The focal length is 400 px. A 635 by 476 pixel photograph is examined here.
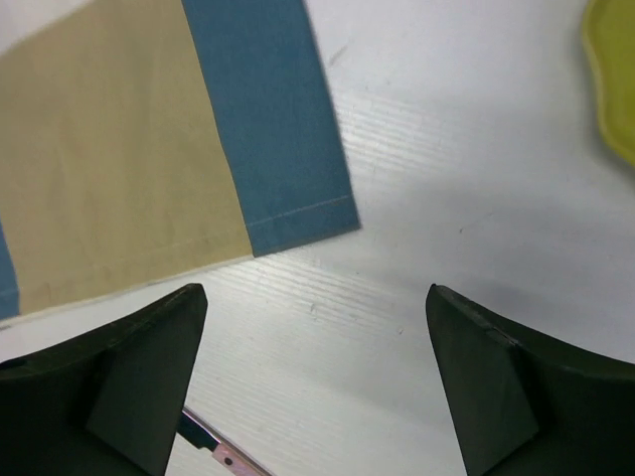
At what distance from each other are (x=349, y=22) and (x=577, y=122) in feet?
0.42

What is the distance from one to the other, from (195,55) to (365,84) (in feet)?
0.34

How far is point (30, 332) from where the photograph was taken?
0.29 meters

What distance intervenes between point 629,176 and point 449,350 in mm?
152

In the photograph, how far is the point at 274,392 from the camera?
25.7cm

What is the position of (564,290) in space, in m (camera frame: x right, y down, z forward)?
(0.132, 0.028, 0.211)

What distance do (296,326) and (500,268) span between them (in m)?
0.12

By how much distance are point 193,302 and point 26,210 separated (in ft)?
0.72

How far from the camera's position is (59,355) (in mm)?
80

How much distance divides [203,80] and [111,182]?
0.09 meters

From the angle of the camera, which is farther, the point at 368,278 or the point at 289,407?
the point at 289,407

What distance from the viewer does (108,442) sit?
0.08m

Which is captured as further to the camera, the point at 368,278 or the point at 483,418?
the point at 368,278

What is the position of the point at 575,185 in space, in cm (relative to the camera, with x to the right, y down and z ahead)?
(13.2, -2.7, 20.3)

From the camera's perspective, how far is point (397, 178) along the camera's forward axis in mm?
221

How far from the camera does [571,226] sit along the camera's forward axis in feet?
0.68

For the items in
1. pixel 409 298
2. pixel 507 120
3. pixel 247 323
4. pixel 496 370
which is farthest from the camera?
pixel 247 323

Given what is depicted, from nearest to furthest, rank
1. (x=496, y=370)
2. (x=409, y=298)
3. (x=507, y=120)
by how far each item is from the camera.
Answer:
(x=496, y=370)
(x=507, y=120)
(x=409, y=298)

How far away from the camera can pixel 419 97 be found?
21.3 cm

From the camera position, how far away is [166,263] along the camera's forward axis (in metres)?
0.26

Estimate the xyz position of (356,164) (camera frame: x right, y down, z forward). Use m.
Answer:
(0.022, -0.042, 0.225)

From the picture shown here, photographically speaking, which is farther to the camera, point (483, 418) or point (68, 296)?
point (68, 296)

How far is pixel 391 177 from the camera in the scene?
0.728 feet
